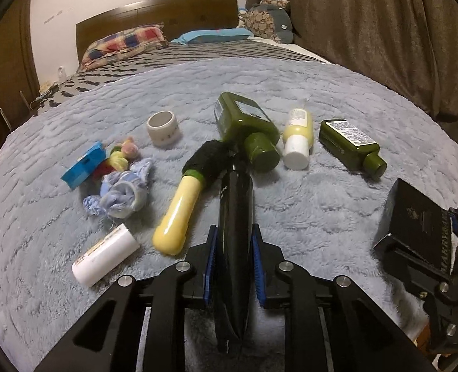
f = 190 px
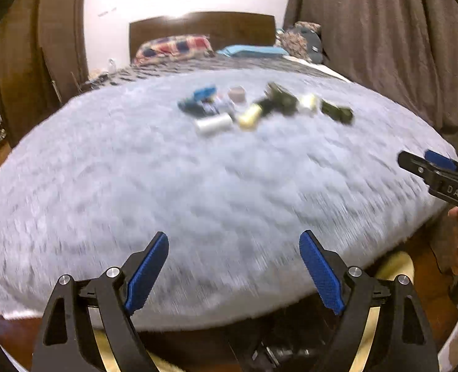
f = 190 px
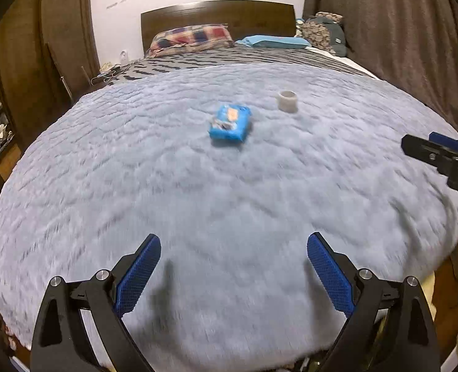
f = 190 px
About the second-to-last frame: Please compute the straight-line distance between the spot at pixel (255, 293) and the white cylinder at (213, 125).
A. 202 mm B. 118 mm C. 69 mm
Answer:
A
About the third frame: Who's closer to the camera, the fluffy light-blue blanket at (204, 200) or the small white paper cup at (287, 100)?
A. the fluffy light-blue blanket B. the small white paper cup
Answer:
A
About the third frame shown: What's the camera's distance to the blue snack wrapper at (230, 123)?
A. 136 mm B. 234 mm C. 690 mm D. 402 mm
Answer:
B
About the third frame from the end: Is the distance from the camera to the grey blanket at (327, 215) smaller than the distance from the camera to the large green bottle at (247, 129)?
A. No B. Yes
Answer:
B
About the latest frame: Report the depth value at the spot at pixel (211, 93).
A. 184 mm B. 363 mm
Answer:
B
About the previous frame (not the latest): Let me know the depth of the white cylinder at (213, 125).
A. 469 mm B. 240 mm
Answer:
B
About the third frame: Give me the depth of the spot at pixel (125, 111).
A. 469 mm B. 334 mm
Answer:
B
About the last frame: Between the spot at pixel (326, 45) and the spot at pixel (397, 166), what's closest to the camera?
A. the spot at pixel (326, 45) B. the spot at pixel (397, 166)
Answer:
B
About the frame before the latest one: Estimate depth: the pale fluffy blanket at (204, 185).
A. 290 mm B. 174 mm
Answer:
B
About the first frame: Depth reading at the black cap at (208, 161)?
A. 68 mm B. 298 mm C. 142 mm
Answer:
C
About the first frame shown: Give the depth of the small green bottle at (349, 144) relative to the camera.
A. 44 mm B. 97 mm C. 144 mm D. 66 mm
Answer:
C
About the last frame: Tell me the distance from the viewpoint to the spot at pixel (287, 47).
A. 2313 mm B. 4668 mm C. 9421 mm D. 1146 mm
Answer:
D
